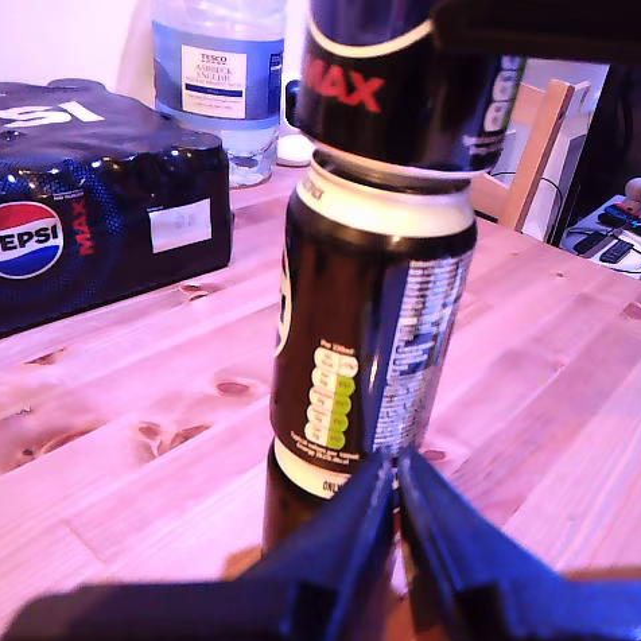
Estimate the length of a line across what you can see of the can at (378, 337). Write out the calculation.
Physical span ≈ 5.9 cm
Opposite edges: (280, 318), (445, 350)
Apparent span = √((445 − 280)² + (350 − 318)²) = 168 px
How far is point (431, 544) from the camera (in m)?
0.09
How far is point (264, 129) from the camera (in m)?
0.76
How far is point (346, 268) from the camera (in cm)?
18.3
